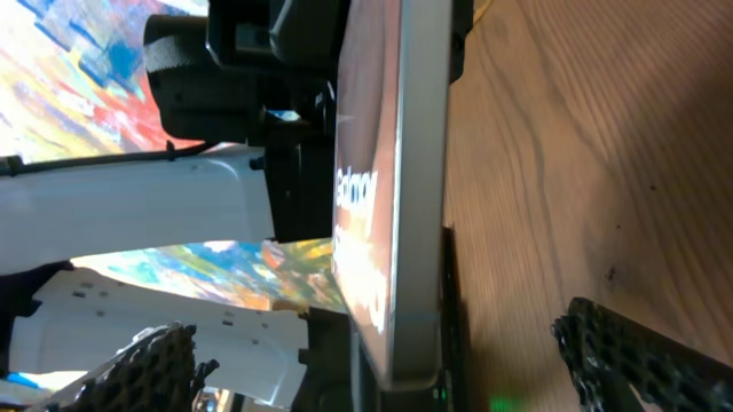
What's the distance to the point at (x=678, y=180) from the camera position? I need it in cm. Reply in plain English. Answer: In camera coordinates, the point at (x=678, y=180) has a depth of 24.5 cm.
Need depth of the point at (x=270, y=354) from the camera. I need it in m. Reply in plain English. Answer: The point at (x=270, y=354) has a depth from the camera of 0.288 m.
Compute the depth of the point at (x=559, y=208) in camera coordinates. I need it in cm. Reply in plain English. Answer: Measured from the camera, the point at (x=559, y=208) is 33.1 cm away.
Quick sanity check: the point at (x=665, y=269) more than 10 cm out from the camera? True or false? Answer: True.
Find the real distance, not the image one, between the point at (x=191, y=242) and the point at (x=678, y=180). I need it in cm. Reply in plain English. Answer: The distance from the point at (x=191, y=242) to the point at (x=678, y=180) is 32.1 cm.
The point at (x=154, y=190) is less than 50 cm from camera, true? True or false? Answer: True.
